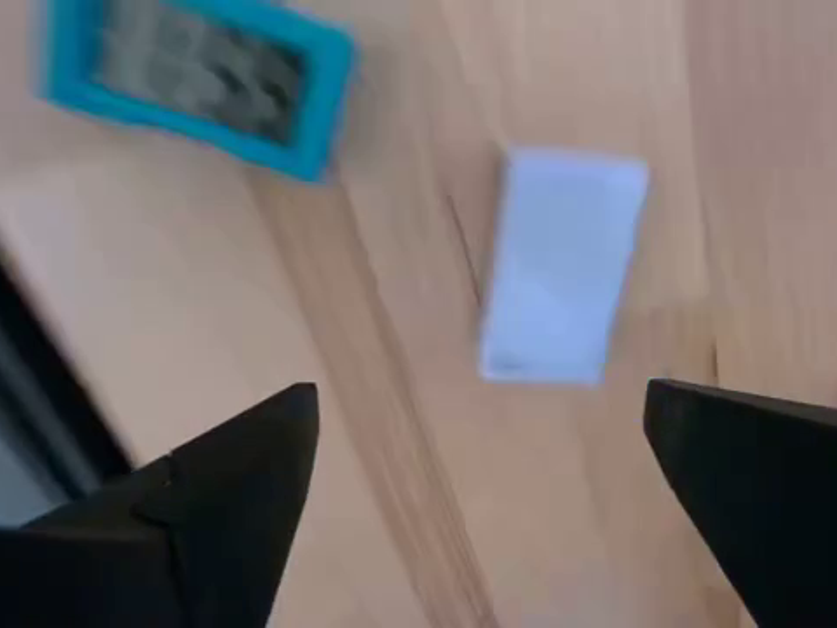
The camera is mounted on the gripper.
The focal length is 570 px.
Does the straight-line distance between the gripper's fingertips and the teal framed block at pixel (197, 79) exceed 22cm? no
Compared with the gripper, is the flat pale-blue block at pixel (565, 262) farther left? no
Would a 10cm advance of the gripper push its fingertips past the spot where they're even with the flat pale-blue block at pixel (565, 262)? yes
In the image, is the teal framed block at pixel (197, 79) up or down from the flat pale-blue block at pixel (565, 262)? up
